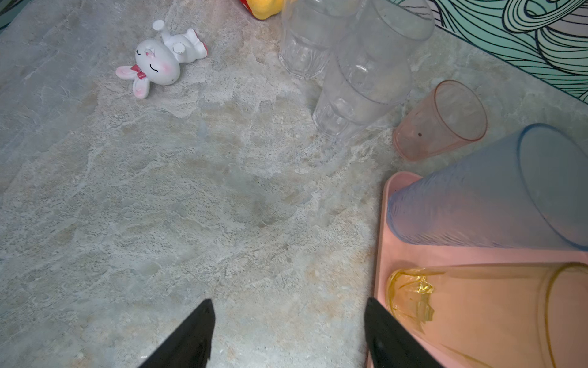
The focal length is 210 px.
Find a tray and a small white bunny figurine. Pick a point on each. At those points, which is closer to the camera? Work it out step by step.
Tray: pixel (399, 254), depth ≈ 25.4 cm
Small white bunny figurine: pixel (158, 56), depth ≈ 21.1 cm
Comparison: 21.1 < 25.4
Closer to the camera: small white bunny figurine
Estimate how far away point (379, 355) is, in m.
0.079
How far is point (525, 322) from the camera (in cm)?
11.2
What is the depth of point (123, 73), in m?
0.213
